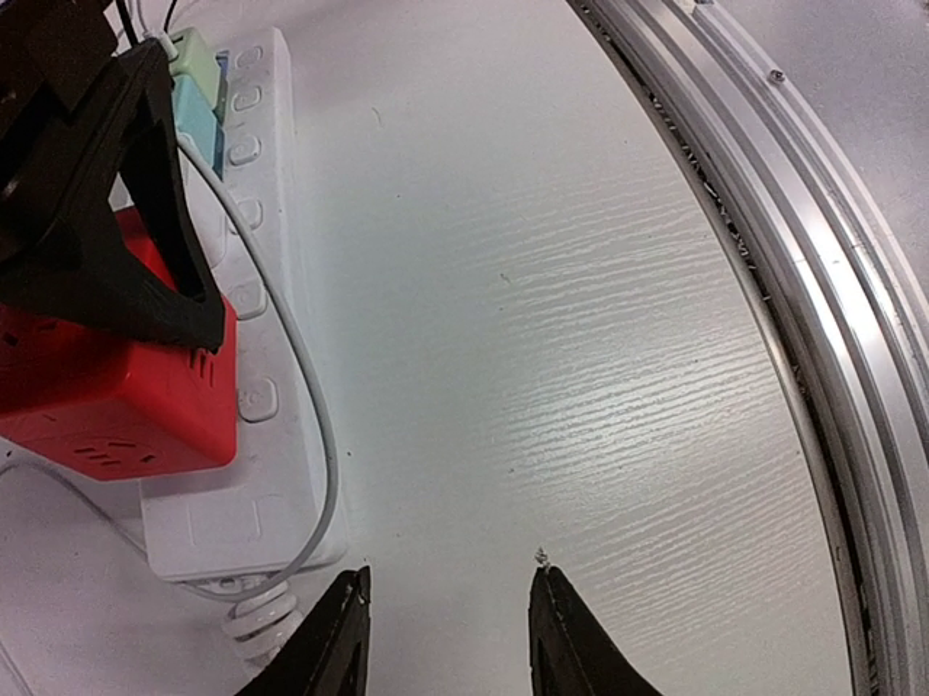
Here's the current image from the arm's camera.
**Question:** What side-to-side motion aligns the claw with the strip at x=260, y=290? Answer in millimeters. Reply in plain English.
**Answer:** For the fingers to line up with the strip at x=260, y=290, the hand should shift 77 millimeters left.

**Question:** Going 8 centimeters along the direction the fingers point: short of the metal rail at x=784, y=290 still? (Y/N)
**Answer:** Y

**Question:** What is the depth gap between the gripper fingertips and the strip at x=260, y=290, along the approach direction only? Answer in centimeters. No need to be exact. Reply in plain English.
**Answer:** The approach-axis offset between the TCP and the strip at x=260, y=290 is 12 centimeters.

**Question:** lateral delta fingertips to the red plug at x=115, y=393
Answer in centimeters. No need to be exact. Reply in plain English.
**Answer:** The lateral shift required before the jaws line up with the red plug at x=115, y=393 is 7 centimeters left.

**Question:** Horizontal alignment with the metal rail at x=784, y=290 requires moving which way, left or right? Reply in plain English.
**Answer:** Relative to the end effector, the metal rail at x=784, y=290 falls on the right.

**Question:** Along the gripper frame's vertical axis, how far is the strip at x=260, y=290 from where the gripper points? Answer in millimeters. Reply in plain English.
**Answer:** For the arm to point straight at the strip at x=260, y=290, its up/down shift in gripper coordinates is 24 millimeters up.

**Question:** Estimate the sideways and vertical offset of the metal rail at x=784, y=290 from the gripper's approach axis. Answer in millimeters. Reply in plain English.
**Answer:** Aligning the claw with the metal rail at x=784, y=290 in the gripper's own frame takes 162 millimeters right and 23 millimeters up.

